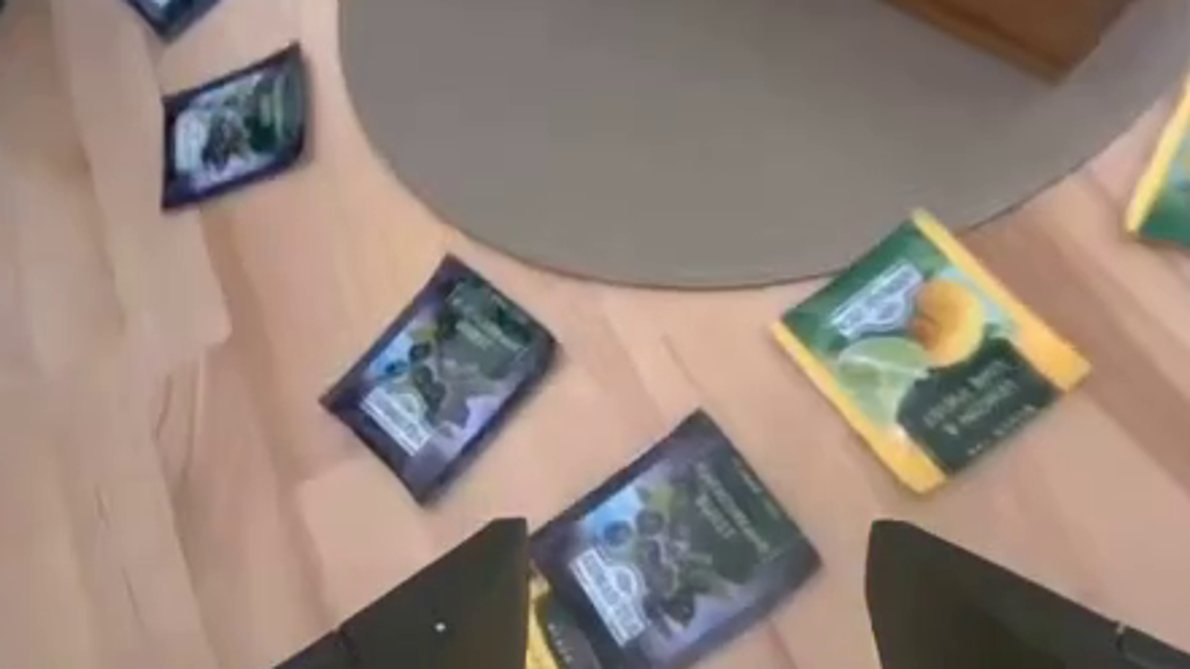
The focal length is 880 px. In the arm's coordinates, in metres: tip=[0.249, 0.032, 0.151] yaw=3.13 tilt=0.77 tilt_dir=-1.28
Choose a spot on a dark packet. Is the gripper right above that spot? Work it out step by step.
Dark packet: at (675, 559)
Where the gripper would land: (824, 664)
Error right in the image ≈ -0.043 m
Error up in the image ≈ 0.032 m
Image right, in the arm's axes = (cos(yaw), sin(yaw)) = (cos(3.13), sin(3.13)) = (-1.000, 0.012)
Image up, in the arm's axes = (-sin(yaw), cos(yaw)) = (-0.012, -1.000)
Move = error right × image right + error up × image up = -0.043 × (-1.000, 0.012) + 0.032 × (-0.012, -1.000) = (0.043, -0.033) m
Target = tip + move = (0.249, 0.032) + (0.043, -0.033) = (0.292, -0.001) m
Distance to move = √(0.043² + (-0.033)²) = 0.054 m
Lined up (within 0.02 m)? 0.054 ≥ 0.02, so no
